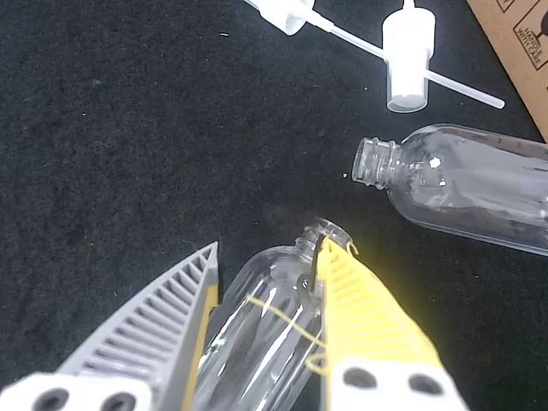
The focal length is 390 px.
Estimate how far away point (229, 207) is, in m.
0.18
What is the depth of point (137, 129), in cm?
18.8
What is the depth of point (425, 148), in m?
0.15
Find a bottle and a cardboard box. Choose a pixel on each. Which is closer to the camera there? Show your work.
Bottle: pixel (459, 180), depth ≈ 14.2 cm
Cardboard box: pixel (515, 25), depth ≈ 17.9 cm
Compare the depths: 14.2 < 17.9
Closer to the camera: bottle
